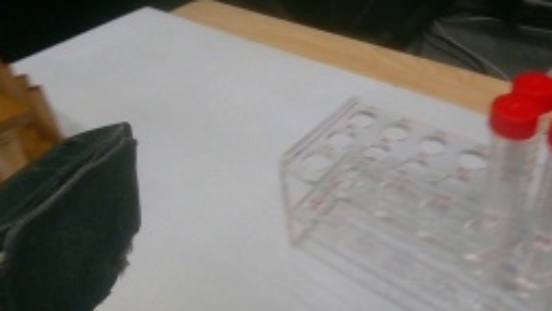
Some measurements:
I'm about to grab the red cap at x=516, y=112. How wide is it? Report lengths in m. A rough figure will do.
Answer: For the red cap at x=516, y=112, the width is 0.02 m.
